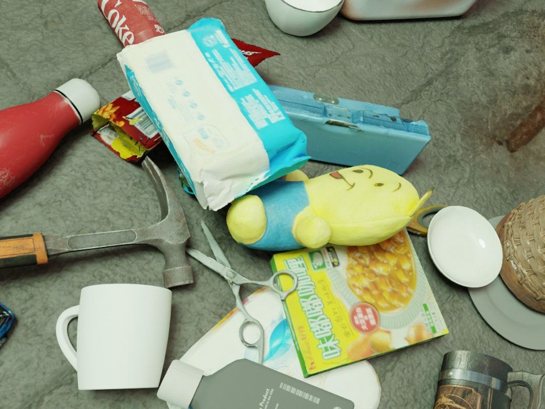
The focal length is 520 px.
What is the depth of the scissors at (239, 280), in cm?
54.6
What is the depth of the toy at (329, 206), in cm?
56.8
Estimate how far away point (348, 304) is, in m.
0.559
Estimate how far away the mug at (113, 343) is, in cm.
48.5
